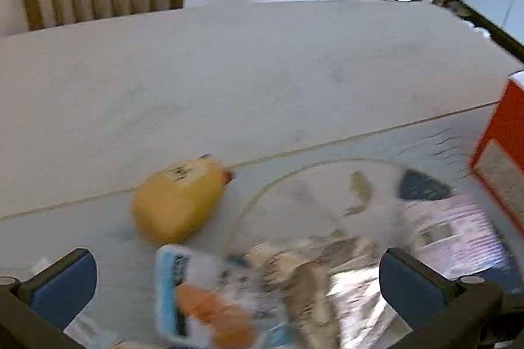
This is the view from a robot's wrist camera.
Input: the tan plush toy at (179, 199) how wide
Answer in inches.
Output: 2.0 in
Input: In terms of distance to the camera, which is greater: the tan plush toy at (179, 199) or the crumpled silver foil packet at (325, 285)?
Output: the tan plush toy
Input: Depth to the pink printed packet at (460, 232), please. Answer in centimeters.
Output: 28.1 cm
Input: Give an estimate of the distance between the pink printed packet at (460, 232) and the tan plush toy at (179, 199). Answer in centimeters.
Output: 20.0 cm
